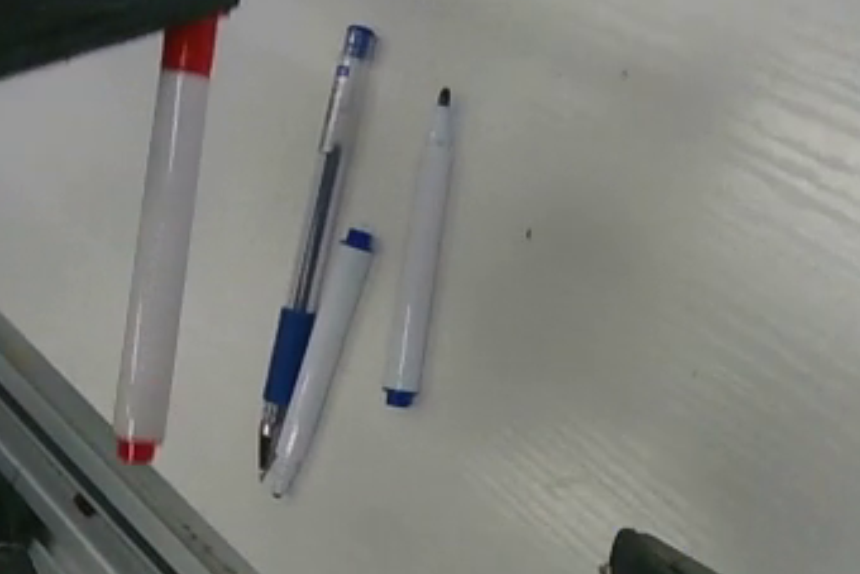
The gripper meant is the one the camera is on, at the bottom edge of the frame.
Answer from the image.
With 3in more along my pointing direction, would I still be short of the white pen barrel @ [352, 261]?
yes
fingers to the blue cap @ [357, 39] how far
19.1cm in a straight line.
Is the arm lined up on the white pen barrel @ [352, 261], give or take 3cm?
no
